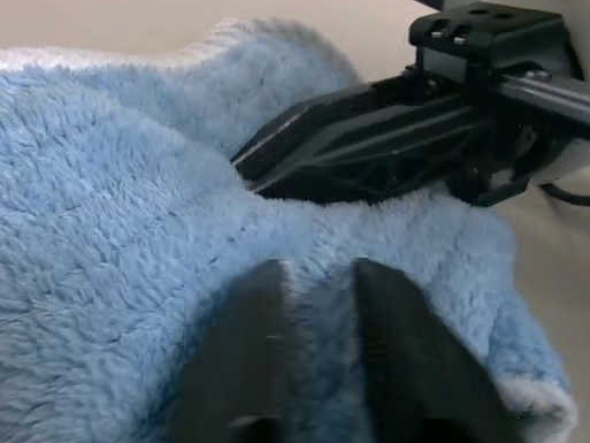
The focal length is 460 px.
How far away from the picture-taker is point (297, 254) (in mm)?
104

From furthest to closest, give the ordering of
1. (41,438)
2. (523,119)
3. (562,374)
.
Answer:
(523,119), (562,374), (41,438)

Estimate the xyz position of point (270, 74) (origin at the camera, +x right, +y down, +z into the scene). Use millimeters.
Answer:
(-8, -49, 153)

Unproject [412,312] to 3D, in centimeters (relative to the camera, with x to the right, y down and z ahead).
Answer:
(2.0, 1.6, 7.9)

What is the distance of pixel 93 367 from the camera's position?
69mm

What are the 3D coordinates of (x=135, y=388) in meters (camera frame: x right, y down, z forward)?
(-0.025, 0.026, 0.069)

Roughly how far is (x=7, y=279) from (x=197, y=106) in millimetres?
79

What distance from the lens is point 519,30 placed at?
0.418 ft

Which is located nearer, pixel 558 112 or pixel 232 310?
pixel 232 310

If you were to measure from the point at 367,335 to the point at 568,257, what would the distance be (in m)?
0.156

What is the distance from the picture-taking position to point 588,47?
5.25 inches

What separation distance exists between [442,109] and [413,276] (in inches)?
2.13

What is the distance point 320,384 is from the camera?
80 millimetres

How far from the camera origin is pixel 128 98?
0.398ft

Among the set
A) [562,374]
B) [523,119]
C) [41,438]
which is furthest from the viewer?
[523,119]

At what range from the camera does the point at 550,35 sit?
0.427ft

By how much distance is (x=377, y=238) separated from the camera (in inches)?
4.51

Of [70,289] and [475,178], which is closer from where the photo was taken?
[70,289]

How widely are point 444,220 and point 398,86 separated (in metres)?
0.048

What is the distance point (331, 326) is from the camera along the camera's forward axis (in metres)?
0.091

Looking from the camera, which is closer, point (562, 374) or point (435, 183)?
point (562, 374)

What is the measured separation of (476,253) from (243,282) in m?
0.063
